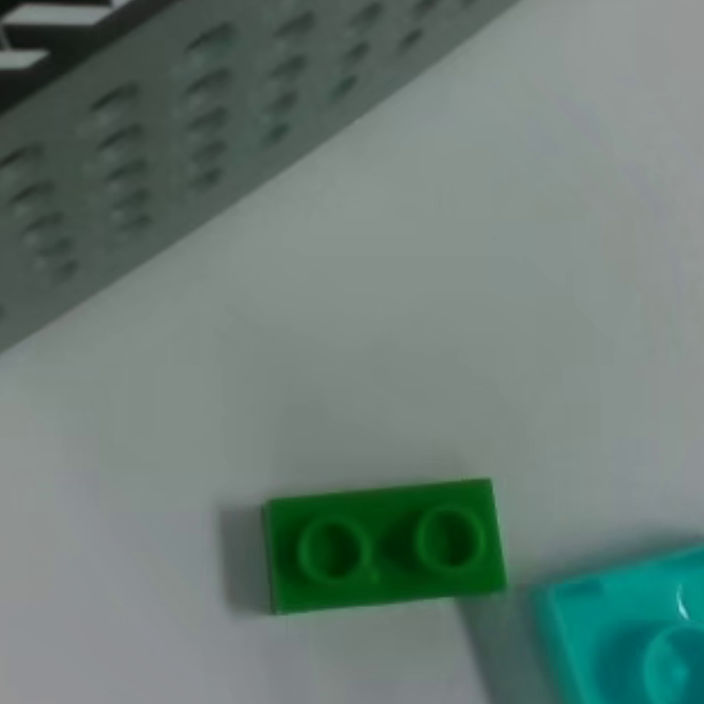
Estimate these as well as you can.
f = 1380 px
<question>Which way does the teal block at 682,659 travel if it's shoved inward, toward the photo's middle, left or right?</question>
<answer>left</answer>
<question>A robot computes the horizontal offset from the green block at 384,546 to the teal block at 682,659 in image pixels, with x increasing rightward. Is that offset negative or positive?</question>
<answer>positive</answer>
